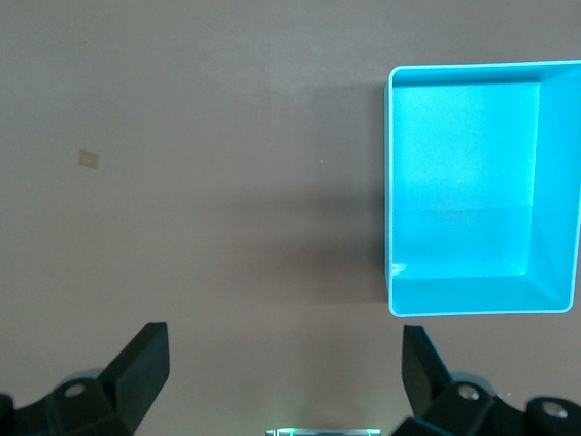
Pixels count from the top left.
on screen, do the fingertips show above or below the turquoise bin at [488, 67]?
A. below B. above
A. below
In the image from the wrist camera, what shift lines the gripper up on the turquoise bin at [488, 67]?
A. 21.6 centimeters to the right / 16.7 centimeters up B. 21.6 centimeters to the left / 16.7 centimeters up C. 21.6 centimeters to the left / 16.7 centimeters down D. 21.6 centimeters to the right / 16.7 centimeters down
A. 21.6 centimeters to the right / 16.7 centimeters up
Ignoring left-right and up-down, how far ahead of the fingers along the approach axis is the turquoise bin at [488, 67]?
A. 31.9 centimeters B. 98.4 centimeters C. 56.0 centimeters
A. 31.9 centimeters
